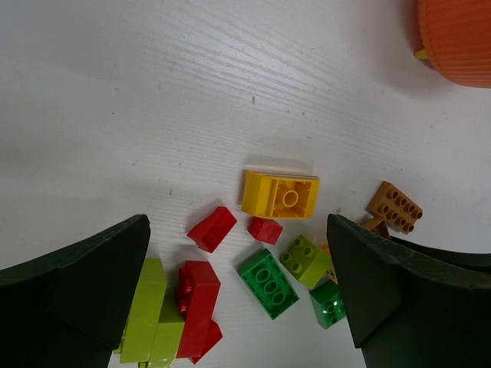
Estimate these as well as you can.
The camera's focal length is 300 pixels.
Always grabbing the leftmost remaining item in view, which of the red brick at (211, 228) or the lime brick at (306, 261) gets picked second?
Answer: the lime brick
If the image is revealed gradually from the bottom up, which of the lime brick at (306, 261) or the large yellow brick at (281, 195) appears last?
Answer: the large yellow brick
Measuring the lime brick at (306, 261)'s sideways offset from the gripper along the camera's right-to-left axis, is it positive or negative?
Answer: negative
